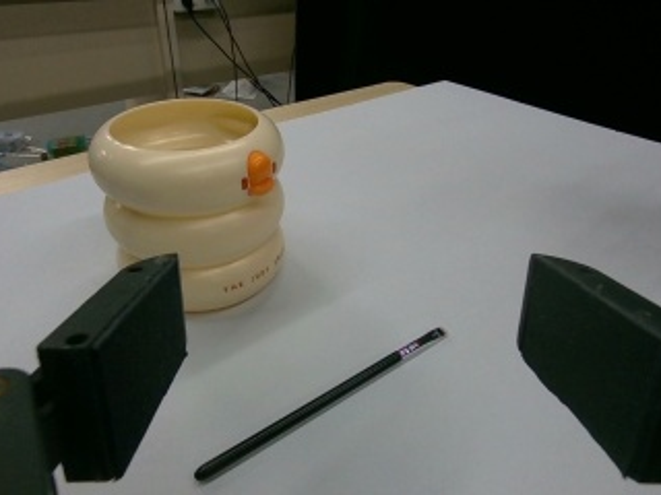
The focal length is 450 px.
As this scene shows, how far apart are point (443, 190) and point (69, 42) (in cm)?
147.1

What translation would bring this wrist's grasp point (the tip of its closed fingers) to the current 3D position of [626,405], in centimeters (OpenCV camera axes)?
(4.2, 1.8, -4.1)

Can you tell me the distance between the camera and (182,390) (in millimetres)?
216

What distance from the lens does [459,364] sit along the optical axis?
242mm

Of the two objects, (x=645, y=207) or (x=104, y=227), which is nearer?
(x=104, y=227)

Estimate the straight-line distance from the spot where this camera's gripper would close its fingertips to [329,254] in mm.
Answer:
200

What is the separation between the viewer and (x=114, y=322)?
69 mm

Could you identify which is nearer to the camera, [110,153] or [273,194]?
[110,153]

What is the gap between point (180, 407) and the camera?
0.684 feet

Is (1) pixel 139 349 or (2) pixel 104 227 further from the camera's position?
(2) pixel 104 227

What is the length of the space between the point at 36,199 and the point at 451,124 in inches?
17.13

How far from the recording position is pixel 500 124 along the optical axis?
1.772ft

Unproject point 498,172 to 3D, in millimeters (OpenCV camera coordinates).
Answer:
(162, -73, 437)

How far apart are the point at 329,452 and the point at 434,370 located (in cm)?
7.3

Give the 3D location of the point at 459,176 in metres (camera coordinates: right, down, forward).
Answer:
(0.121, -0.067, 0.425)

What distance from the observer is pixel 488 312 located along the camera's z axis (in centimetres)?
27.6

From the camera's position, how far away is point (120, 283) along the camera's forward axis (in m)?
0.082

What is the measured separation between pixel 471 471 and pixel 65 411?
0.178 m

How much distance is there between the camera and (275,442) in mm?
198

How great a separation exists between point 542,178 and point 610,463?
290mm

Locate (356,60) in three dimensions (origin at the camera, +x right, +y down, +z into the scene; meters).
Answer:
(0.083, -0.611, 1.466)

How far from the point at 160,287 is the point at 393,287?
218mm

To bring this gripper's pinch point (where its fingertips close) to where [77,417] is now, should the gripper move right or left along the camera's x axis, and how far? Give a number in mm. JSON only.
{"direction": "left", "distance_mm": 44}

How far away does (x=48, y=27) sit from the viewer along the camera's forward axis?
1.326 meters

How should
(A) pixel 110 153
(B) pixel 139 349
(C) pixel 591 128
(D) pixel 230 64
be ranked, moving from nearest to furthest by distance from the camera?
1. (B) pixel 139 349
2. (A) pixel 110 153
3. (C) pixel 591 128
4. (D) pixel 230 64

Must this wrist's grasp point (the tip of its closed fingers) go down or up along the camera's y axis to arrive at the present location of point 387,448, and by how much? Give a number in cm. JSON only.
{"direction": "down", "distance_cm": 8.2}

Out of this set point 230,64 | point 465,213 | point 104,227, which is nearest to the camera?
point 104,227
